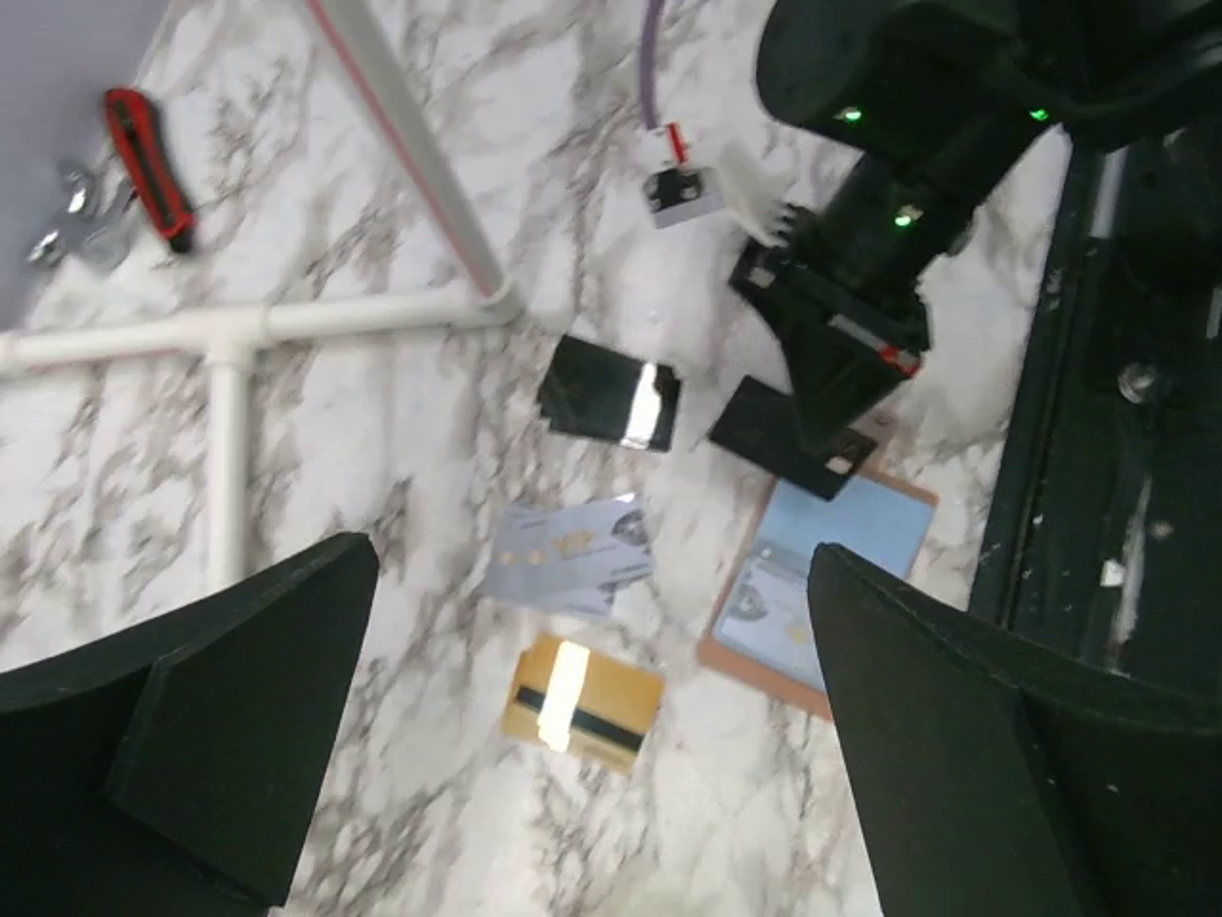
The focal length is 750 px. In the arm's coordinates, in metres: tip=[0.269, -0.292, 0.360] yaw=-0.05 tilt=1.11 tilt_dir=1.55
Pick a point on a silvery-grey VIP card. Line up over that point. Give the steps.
Silvery-grey VIP card: at (592, 545)
Spot straight below the gripper: (636, 622)
Error right in the picture: about -0.030 m
Error up in the picture: about 0.050 m
Picture right, in the arm's axes = (cos(yaw), sin(yaw)) = (cos(-0.05), sin(-0.05)) = (0.999, -0.050)
Picture up, in the arm's axes = (-sin(yaw), cos(yaw)) = (0.050, 0.999)
Move = error right * picture right + error up * picture up = -0.030 * (0.999, -0.050) + 0.050 * (0.050, 0.999) = (-0.027, 0.051) m
Goal = tip + move = (0.269, -0.292) + (-0.027, 0.051) = (0.242, -0.241) m
Length of the move = sqrt((-0.027)^2 + 0.051^2) = 0.058 m
Lined up before moving (within 0.02 m)? 0.058 >= 0.02, so no
